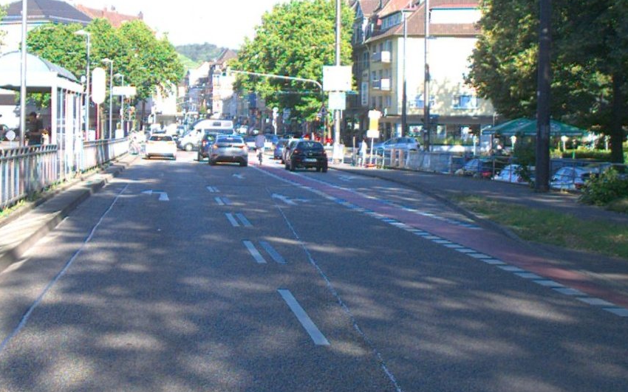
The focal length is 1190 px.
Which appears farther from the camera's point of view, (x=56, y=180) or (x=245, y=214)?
(x=56, y=180)

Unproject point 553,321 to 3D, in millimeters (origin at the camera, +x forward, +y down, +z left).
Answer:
(10542, 1021, -2042)

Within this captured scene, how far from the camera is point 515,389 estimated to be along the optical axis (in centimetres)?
768

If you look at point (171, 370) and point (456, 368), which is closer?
point (171, 370)

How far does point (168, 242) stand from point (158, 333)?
25.3ft

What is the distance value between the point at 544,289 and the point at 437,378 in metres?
5.29

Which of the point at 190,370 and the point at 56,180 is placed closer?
the point at 190,370

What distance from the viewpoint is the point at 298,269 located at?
45.8ft

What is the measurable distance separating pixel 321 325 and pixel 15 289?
3.38 metres

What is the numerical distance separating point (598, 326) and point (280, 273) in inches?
165

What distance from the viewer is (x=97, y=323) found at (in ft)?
31.5

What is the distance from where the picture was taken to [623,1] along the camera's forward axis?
1885 inches

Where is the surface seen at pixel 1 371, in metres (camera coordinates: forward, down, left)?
(7.62, 1.09, 2.02)

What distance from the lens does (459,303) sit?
11495 millimetres

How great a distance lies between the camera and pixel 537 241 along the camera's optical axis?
18.7 meters

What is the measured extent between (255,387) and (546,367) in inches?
85.1

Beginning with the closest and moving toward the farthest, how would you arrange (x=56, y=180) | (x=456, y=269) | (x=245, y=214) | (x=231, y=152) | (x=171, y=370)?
(x=171, y=370), (x=456, y=269), (x=245, y=214), (x=56, y=180), (x=231, y=152)

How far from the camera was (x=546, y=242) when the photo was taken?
18462 mm

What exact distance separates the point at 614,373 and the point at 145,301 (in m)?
4.42

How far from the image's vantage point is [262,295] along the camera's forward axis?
456 inches

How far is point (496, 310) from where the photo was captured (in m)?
11.0

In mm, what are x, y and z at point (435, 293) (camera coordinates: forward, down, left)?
(12224, 928, -1211)

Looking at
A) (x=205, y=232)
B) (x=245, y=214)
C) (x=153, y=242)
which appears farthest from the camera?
(x=245, y=214)
